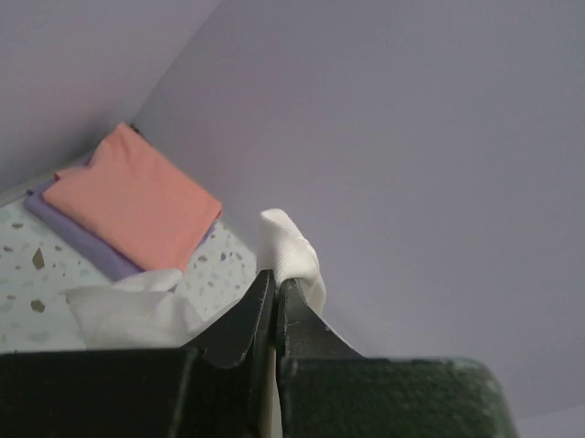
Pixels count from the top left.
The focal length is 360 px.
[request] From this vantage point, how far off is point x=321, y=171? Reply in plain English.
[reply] The distance between the lens and point x=321, y=171 is 27.9 inches.
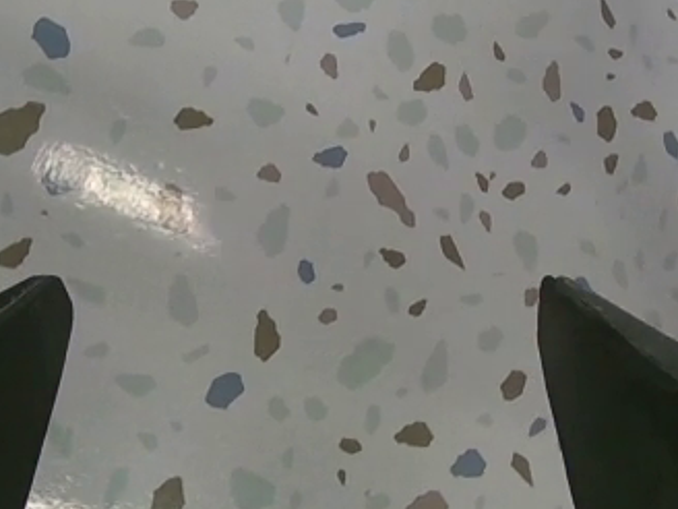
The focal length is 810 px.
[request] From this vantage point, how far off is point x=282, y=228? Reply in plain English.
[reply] The distance between the lens and point x=282, y=228 is 12.9 inches.
